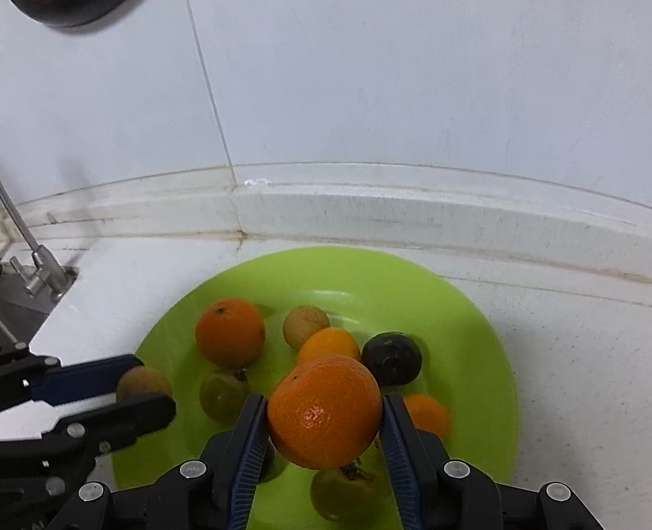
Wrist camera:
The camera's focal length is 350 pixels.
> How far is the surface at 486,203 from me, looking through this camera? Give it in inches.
9.1 in
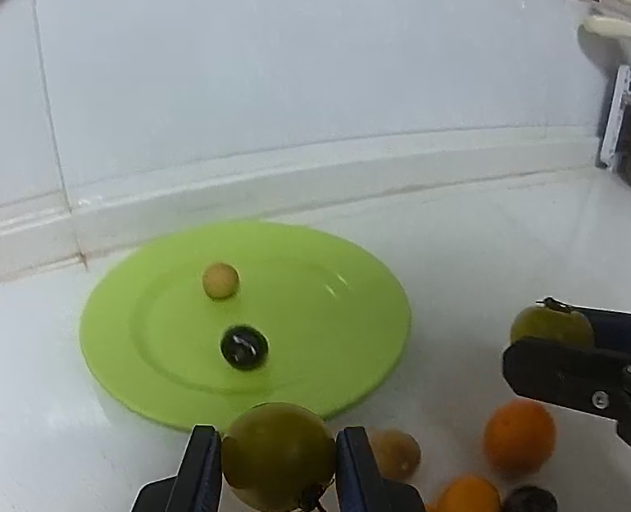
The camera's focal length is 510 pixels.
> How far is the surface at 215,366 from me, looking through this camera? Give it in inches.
11.8 in
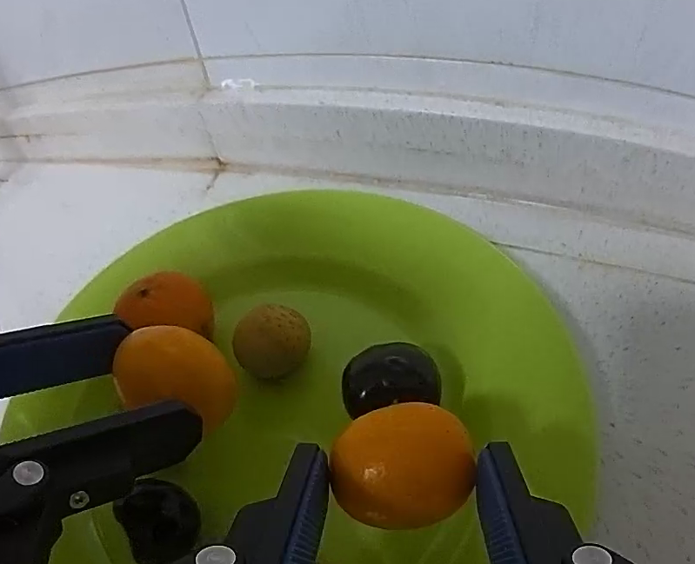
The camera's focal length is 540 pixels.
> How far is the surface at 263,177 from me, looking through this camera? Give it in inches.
11.2 in
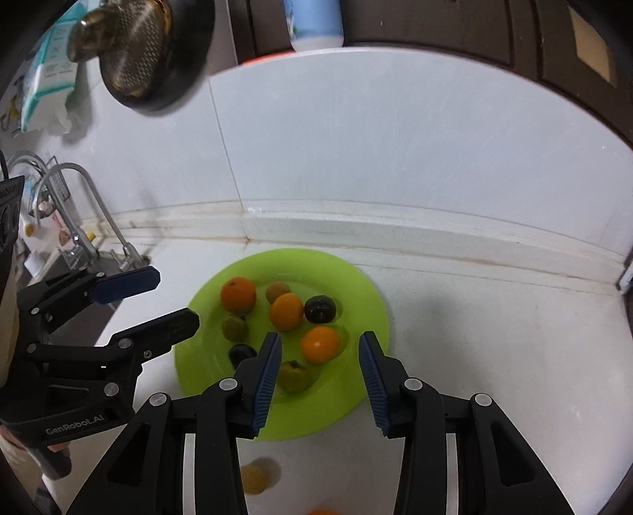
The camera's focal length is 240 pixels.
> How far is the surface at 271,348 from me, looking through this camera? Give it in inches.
4.1 in
